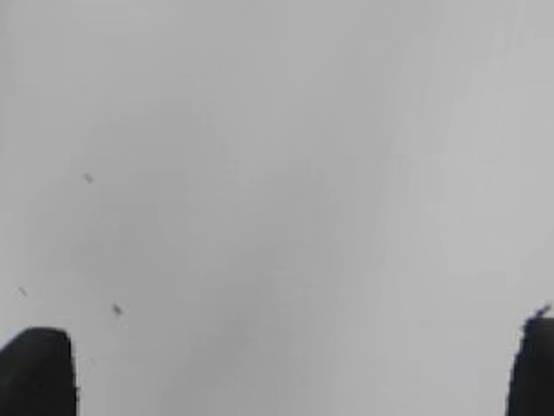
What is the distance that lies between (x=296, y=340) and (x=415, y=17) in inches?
6.86

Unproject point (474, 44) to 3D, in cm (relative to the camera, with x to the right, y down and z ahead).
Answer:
(10.2, -8.5, 45.8)

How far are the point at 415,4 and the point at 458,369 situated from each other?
0.186 meters

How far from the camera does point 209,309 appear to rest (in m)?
0.416

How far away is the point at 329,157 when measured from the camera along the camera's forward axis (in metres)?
0.435

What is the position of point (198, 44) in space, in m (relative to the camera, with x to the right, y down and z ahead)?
(-0.037, -0.078, 0.428)

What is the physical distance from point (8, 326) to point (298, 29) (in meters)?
0.195

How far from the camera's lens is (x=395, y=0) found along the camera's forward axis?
452mm

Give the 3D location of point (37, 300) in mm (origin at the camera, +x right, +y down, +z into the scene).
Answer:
(-107, 41, 402)

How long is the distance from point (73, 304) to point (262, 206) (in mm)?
98

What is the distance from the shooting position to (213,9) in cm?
43.1

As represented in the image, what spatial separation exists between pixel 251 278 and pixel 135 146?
8.2 cm

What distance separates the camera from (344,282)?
43.0cm

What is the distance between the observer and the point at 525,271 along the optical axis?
44.9 centimetres

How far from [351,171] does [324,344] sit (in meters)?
0.085

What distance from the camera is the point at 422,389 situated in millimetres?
433

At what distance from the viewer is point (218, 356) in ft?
1.362

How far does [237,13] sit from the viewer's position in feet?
1.421
